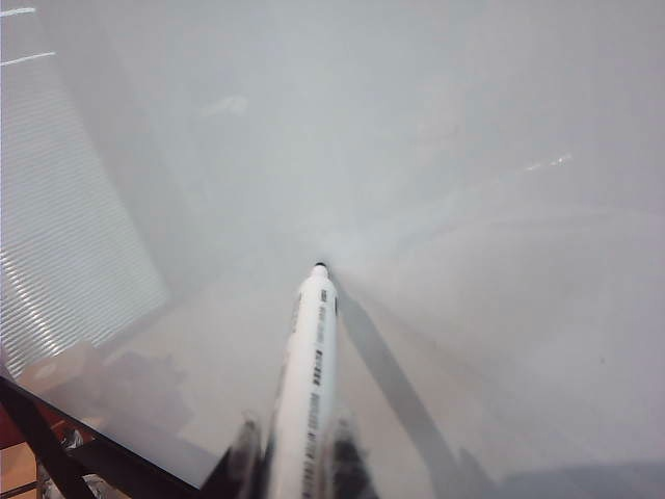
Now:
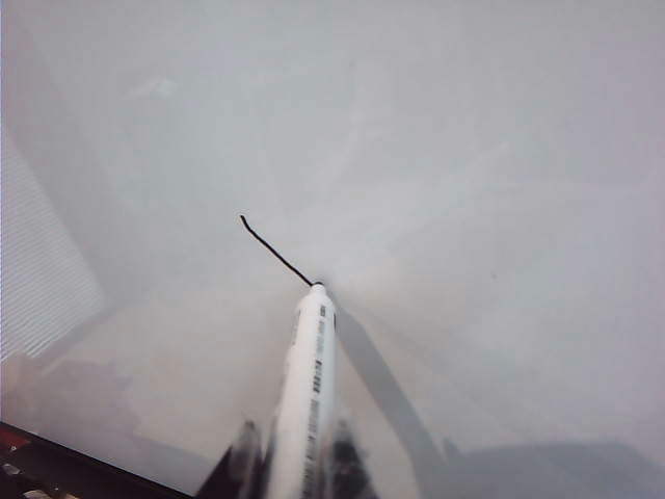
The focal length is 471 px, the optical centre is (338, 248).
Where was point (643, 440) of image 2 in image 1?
out of view
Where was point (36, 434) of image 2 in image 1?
[100, 431]
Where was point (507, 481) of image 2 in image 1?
out of view
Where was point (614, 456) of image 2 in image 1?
out of view
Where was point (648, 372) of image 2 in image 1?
out of view
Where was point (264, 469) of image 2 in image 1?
on the gripper
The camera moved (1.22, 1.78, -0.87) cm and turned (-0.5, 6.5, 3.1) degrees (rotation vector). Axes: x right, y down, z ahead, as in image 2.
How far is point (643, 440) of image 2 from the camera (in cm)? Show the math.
Match in image 1: out of view, so can't triangulate
Depth by eye ~ 15.1 cm
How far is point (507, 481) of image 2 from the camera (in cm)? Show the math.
Match in image 1: out of view, so can't triangulate
Depth by eye ~ 18.9 cm
